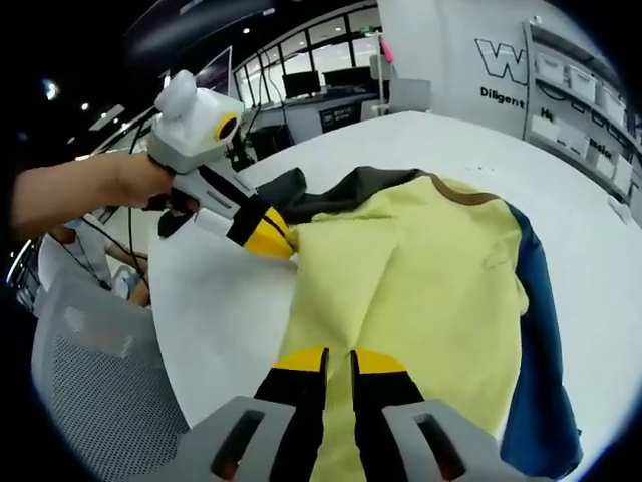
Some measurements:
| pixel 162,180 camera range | 5.1 inches |
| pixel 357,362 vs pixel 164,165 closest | pixel 357,362 |
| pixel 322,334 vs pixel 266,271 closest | pixel 322,334 |
